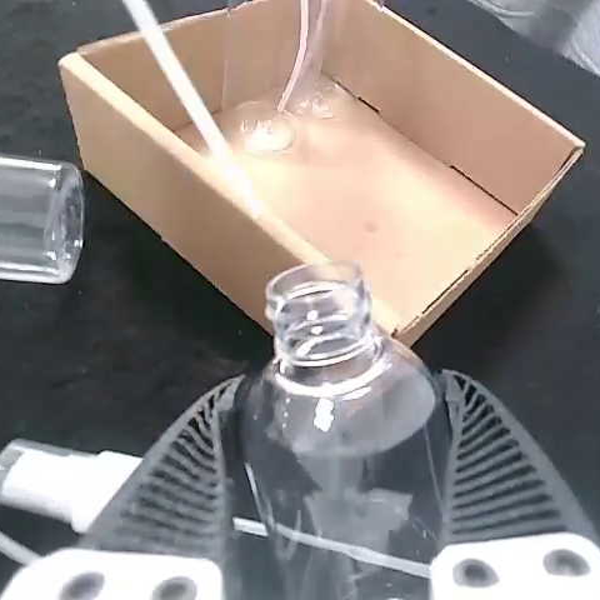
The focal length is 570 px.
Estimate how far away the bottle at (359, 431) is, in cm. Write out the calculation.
Physical span: about 4.0 cm
Edge pixels: (241, 431), (449, 431)
Apparent span = 449 - 241 = 208 px
Distance = focal length * physical span / apparent span = 570 * 4.0 / 208 = 11.0 cm
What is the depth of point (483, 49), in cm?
38.3
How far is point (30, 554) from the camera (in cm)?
15.9
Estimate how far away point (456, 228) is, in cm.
27.9
